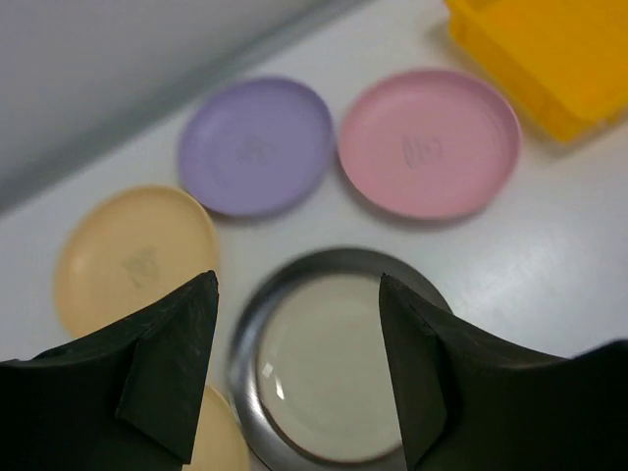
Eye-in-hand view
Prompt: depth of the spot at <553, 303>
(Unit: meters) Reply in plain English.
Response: The camera sees the spot at <553, 303> at a depth of 0.366 meters.

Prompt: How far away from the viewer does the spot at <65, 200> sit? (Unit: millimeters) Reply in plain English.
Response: From the lens, the spot at <65, 200> is about 508 millimeters away.

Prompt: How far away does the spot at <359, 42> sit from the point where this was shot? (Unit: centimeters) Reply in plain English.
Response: The spot at <359, 42> is at a depth of 52.6 centimeters.

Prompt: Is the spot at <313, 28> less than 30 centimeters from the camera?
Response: no

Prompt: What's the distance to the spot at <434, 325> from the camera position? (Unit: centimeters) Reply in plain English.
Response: The camera sees the spot at <434, 325> at a depth of 9.3 centimeters.

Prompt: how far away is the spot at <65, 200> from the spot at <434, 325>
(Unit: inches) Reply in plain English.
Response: The distance of the spot at <434, 325> from the spot at <65, 200> is about 21.9 inches.

